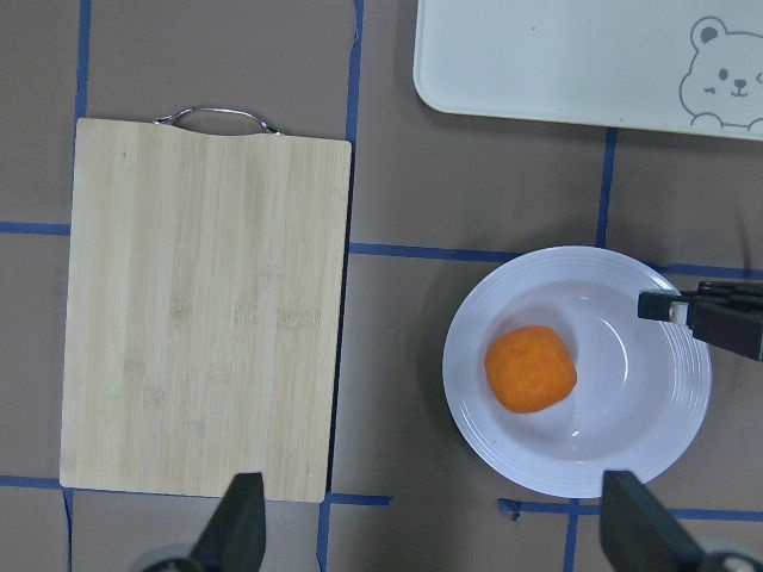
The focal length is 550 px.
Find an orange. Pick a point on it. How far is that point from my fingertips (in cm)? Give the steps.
Where the fingertips would meet: pixel (427, 486), depth ~ 16.0 cm
Orange: pixel (531, 372), depth ~ 47.0 cm
Forward = object depth - fingertip depth = 47.0 - 16.0 = 31.0 cm
Right of the fingertips ~ 11.2 cm
Down from the fingertips ~ 1.4 cm
Distance = sqrt(forward**2 + right**2 + down**2) = sqrt(31.0**2 + 11.2**2 + 1.4**2) = 33.0 cm
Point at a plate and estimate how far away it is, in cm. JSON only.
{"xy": [632, 416], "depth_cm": 51.8}
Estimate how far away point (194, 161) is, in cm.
48.1
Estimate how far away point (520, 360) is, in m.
0.48
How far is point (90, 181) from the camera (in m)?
0.48
